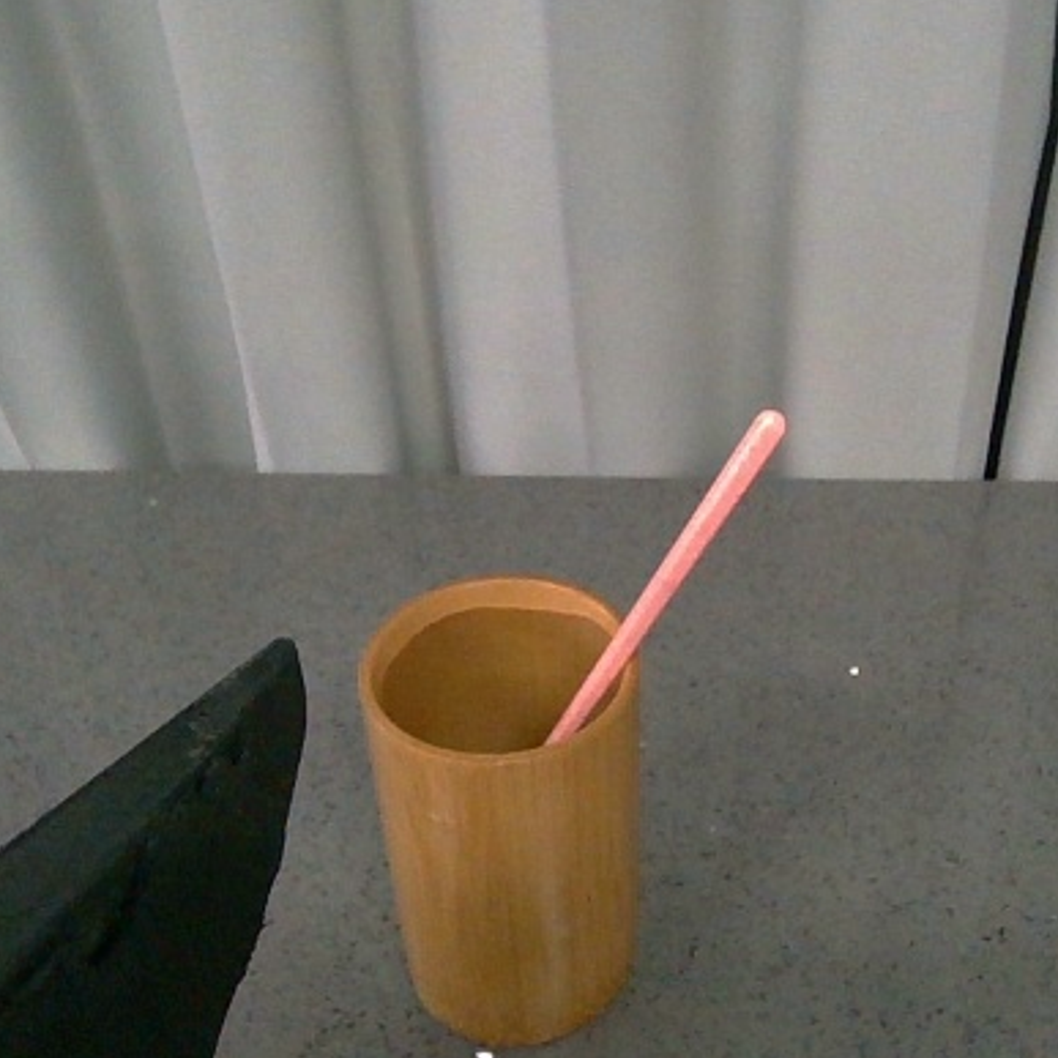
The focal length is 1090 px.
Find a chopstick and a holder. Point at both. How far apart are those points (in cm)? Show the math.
Chopstick: at (671, 575), depth ≈ 29.8 cm
Holder: at (501, 826), depth ≈ 29.5 cm
Offset in the image plane ≈ 8.2 cm
Depth offset = 29.8 - 29.5 = 0.3 cm
Distance = √(offset in the image plane² + depth offset²) = √(8.2² + 0.3²) = 8.2 cm
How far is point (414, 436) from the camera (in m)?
0.680
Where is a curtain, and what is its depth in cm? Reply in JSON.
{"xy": [586, 116], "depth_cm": 52.8}
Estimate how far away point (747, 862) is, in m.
0.409
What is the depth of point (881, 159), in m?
0.544
